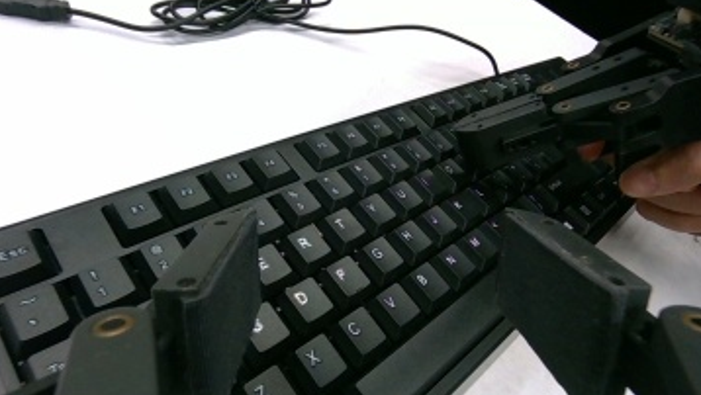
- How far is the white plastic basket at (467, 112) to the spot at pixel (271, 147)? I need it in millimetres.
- No white plastic basket in this image.
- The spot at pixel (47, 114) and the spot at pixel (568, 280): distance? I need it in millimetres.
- Approximately 221 millimeters.
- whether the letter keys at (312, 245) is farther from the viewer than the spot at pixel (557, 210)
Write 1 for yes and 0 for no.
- 0
